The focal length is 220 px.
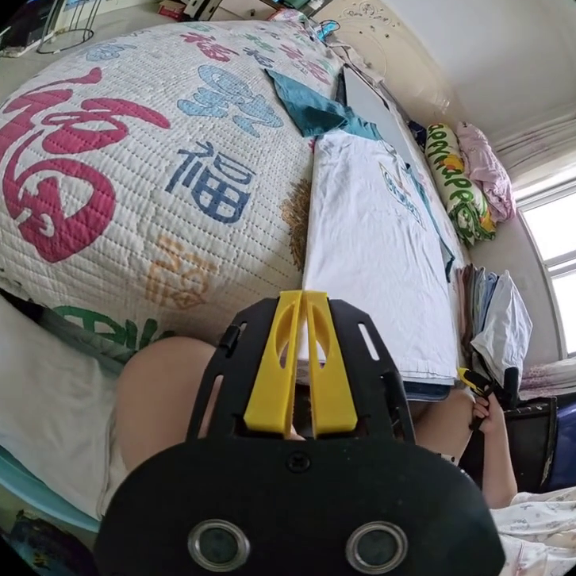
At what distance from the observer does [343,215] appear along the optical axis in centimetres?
34.3

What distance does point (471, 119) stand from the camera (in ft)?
4.748

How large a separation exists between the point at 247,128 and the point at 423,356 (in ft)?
1.698

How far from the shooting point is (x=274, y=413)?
63 mm

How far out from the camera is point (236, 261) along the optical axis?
0.226 m

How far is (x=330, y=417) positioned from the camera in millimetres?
61

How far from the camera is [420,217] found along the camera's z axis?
0.622 metres

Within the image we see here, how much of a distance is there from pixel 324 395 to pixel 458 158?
83.32 inches

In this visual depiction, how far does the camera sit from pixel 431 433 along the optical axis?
0.478 meters

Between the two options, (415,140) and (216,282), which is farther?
(415,140)

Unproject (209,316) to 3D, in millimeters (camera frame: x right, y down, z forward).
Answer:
(-95, 34, 258)

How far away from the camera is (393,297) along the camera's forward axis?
36.7 cm

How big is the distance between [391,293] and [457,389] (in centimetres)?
51.3

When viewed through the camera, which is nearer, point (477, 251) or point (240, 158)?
point (240, 158)

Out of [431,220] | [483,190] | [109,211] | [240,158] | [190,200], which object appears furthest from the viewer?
[483,190]

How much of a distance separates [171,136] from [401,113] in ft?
7.975

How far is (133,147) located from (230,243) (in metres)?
0.146

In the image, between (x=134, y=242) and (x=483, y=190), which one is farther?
(x=483, y=190)

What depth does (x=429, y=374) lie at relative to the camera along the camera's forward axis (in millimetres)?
389

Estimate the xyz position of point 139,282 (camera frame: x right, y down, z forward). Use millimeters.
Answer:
(-149, -5, 196)

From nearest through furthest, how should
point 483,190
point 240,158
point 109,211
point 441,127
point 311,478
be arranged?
1. point 311,478
2. point 109,211
3. point 240,158
4. point 483,190
5. point 441,127

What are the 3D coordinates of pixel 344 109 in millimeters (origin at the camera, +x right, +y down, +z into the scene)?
(157, -525, 516)

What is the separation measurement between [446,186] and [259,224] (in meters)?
1.722
